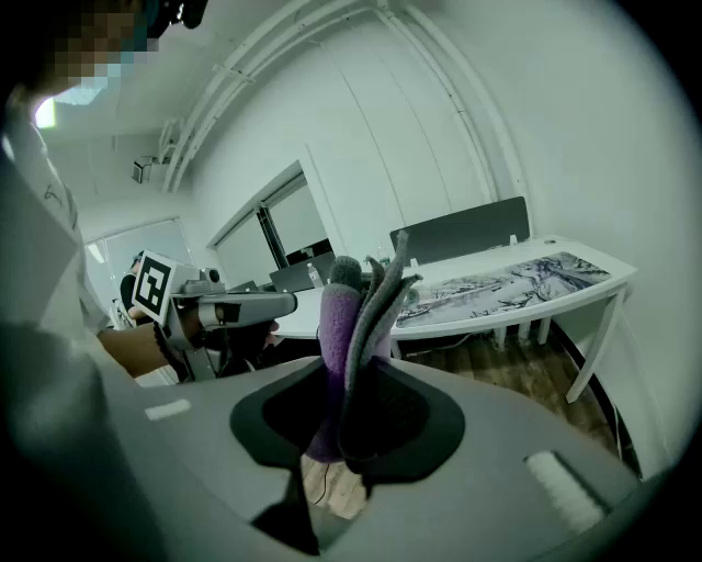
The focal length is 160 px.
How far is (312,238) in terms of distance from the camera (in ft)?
5.04

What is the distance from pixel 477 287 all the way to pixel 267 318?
2.187 ft

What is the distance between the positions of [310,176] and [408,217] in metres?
0.77

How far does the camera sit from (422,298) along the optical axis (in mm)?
621

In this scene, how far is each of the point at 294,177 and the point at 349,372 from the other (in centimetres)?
164.1

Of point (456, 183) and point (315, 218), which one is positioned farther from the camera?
point (315, 218)

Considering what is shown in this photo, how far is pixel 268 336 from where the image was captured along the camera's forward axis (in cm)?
19.6

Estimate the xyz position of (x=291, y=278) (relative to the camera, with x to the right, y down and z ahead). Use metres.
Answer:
(-0.545, 0.029, 1.432)

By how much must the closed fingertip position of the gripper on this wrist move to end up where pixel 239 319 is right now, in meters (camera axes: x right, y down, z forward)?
(-0.113, -0.005, 0.047)

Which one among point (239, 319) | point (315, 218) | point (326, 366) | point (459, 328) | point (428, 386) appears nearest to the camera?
point (428, 386)

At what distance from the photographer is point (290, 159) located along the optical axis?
1.13m

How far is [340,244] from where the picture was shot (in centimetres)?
121.7

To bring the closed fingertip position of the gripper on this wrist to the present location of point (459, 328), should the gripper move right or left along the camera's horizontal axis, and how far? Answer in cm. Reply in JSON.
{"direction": "right", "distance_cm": 31.9}

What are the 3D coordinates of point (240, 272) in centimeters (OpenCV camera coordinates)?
(-157.1, -3.1, 208.7)

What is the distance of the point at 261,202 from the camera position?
1.56m

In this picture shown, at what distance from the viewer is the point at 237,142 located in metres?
1.24

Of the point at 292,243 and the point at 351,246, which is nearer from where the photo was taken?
the point at 351,246

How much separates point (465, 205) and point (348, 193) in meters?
0.77

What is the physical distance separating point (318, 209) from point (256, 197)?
790 millimetres

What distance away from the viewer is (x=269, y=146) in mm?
1149

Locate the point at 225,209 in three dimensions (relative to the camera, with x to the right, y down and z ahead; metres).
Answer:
(-1.500, -0.781, 1.609)

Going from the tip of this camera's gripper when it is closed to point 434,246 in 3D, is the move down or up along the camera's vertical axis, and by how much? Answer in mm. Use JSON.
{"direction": "up", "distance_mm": 218}

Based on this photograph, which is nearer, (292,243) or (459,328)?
(459,328)

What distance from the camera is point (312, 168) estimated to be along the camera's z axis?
1.09 meters

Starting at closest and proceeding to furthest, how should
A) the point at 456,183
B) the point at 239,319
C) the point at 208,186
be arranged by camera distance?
the point at 239,319 < the point at 456,183 < the point at 208,186

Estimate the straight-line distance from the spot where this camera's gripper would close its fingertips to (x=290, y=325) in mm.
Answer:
826

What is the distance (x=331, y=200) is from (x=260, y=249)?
1.16 metres
